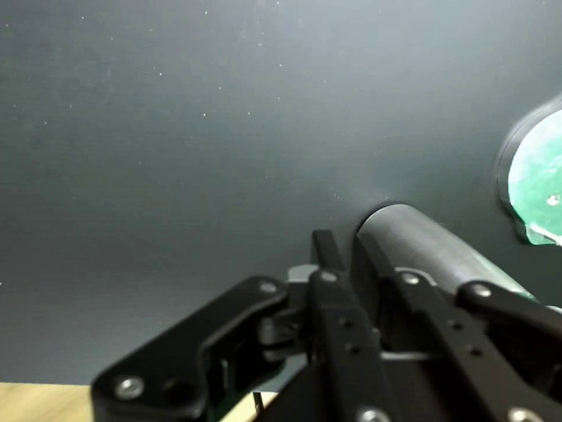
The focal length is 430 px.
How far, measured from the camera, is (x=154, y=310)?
48.7 cm

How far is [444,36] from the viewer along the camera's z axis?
1.502ft

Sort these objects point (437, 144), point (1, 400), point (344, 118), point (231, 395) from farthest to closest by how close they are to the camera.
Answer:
point (1, 400)
point (437, 144)
point (344, 118)
point (231, 395)

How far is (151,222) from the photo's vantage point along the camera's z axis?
1.492 feet

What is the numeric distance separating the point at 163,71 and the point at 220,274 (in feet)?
0.740

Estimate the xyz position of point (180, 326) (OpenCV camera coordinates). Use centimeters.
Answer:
(-2.4, 2.8, 10.2)

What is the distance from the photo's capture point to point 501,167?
1.691ft

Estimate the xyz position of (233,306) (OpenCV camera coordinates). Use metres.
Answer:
(-0.012, 0.025, 0.110)

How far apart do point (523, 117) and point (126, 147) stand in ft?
1.454

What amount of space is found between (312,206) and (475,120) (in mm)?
208

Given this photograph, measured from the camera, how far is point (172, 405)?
0.085m

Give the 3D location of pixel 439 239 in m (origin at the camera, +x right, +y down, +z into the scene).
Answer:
(0.147, 0.027, 0.405)

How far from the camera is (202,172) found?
0.450 metres

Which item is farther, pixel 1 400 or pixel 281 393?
pixel 1 400

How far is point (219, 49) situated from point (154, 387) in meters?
0.386

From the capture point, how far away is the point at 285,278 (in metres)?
0.507

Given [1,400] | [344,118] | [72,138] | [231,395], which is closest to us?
[231,395]

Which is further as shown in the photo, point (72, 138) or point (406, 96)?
point (406, 96)

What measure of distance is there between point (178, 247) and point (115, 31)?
0.223 meters

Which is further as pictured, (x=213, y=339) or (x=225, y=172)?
(x=225, y=172)

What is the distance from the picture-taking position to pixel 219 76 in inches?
16.71

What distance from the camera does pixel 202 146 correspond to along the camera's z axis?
442mm

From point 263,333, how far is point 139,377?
0.040m
